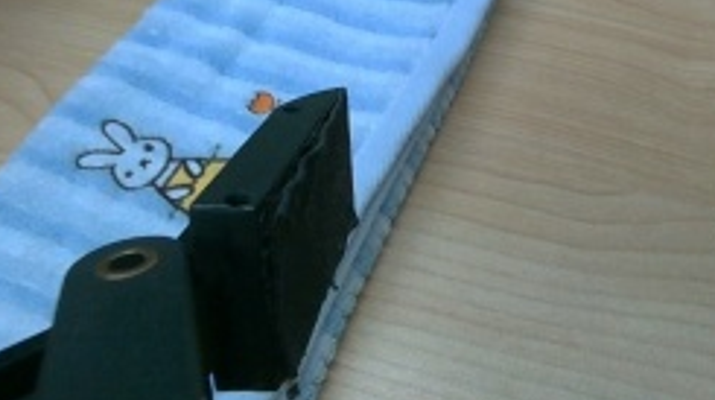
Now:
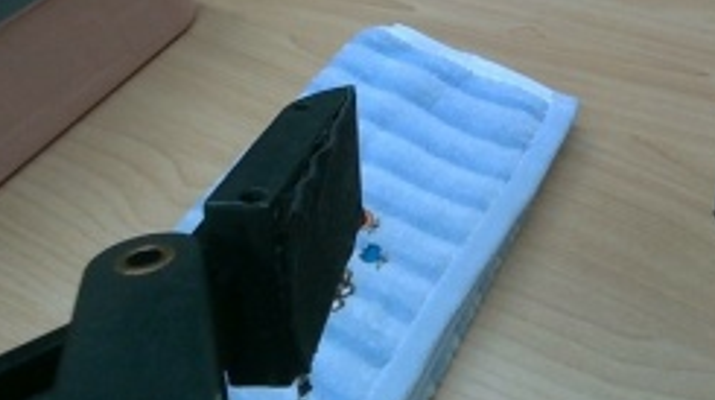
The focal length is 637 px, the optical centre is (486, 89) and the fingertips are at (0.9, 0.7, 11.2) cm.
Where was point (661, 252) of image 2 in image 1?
[624, 99]
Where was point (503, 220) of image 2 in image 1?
[431, 81]
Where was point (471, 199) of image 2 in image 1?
[391, 63]
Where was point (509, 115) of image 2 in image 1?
out of view
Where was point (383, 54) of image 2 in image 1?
out of view
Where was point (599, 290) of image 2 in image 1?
[556, 149]
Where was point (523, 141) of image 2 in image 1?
out of view
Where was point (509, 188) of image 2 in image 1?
[436, 45]
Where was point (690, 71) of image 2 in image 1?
out of view
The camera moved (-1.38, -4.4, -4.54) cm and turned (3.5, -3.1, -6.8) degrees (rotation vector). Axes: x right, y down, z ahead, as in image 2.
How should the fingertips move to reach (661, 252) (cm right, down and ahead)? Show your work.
Same point in image 1: (624, 99)
Lens distortion: small
Without the rotation = (624, 99) rotated by (-3.5, 3.1, 6.8) degrees = (657, 157)
Parallax in y = 157 - 252 = -95 px
Pixels from centre = 157 - 89 = 68 px
Depth = (focal length * move down - pixels from centre * move ahead) / parallax = (637 * (-4.4) - 68 * (-4.54)) / (-95) = (-2802.8 - (-308.72)) / (-95) = -2494.08 / (-95) = 26.3 cm
Right of the camera = (x - centre x) * depth / focal length = (661 - 486) * 26.3 / 637 = 7.2 cm
Down from the camera = (y - centre y) * depth / focal length = (252 - 89) * 26.3 / 637 = 6.7 cm
From the fingertips = (right, down, depth) - fingertips = (7.2, 6.7, 26.3) - (0.9, 0.7, 11.2) = (6.3, 6.0, 15.1) cm
Would closing now pinch that exact spot? no
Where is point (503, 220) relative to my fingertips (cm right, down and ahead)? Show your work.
Same point in image 1: (431, 81)
Lens distortion: small
Without the rotation = (431, 81) rotated by (-3.5, 3.1, 6.8) degrees = (465, 115)
Parallax in y = 115 - 220 = -105 px
Pixels from centre = 115 - 89 = 26 px
Depth = (focal length * move down - pixels from centre * move ahead) / parallax = (637 * (-4.4) - 26 * (-4.54)) / (-105) = (-2802.8 - (-118.04)) / (-105) = -2684.76 / (-105) = 25.6 cm
Right of the camera = (x - centre x) * depth / focal length = (503 - 486) * 25.6 / 637 = 0.7 cm
Down from the camera = (y - centre y) * depth / focal length = (220 - 89) * 25.6 / 637 = 5.3 cm
From the fingertips = (right, down, depth) - fingertips = (0.7, 5.3, 25.6) - (0.9, 0.7, 11.2) = (-0.2, 4.6, 14.4) cm
Would closing now pinch that exact spot? no
